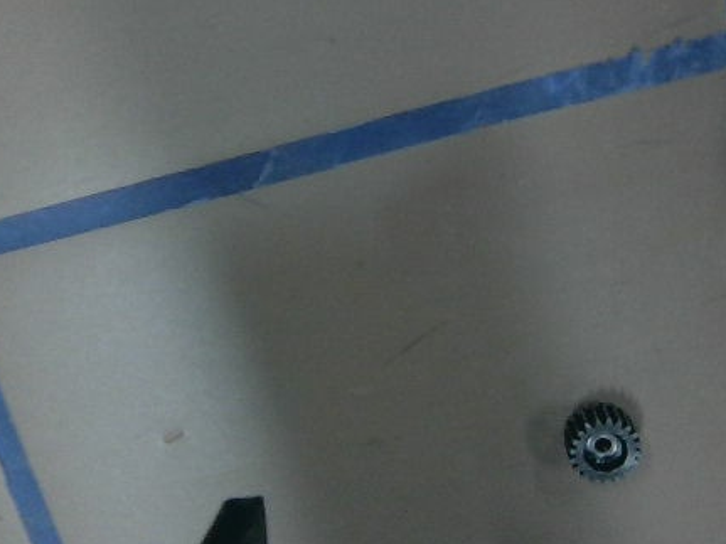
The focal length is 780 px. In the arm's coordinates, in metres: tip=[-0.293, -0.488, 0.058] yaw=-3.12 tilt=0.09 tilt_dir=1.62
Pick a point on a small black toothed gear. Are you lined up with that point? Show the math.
Small black toothed gear: at (600, 433)
Where the gripper would land: (480, 367)
Offset right in the picture ≈ 0.036 m
Offset up in the picture ≈ -0.020 m
Picture right, in the arm's axes = (cos(yaw), sin(yaw)) = (cos(-3.12), sin(-3.12)) = (-1.000, -0.022)
Picture up, in the arm's axes = (-sin(yaw), cos(yaw)) = (0.022, -1.000)
Move = offset right × picture right + offset up × picture up = 0.036 × (-1.000, -0.022) + (-0.020) × (0.022, -1.000) = (-0.036, 0.019) m
New position = tip + move = (-0.293, -0.488) + (-0.036, 0.019) = (-0.329, -0.469) m
Distance to move = √((-0.036)² + 0.019²) = 0.041 m
Lined up (within 0.02 m)? 0.041 ≥ 0.02, so no
